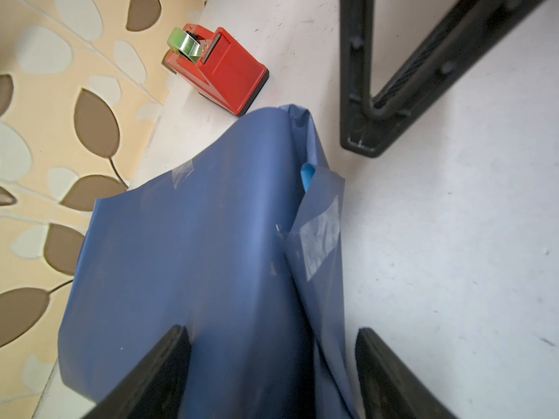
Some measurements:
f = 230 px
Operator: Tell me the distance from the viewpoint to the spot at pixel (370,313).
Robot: 5 inches
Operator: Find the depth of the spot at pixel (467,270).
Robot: 4 inches
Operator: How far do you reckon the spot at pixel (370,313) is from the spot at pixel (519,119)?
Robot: 5 inches
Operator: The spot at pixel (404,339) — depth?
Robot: 5 inches
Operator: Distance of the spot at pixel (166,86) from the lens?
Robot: 21 inches
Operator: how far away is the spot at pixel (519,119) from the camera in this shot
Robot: 5 inches
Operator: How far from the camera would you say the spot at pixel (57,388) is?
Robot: 13 inches
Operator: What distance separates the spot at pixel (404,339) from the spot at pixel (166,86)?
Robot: 24 inches
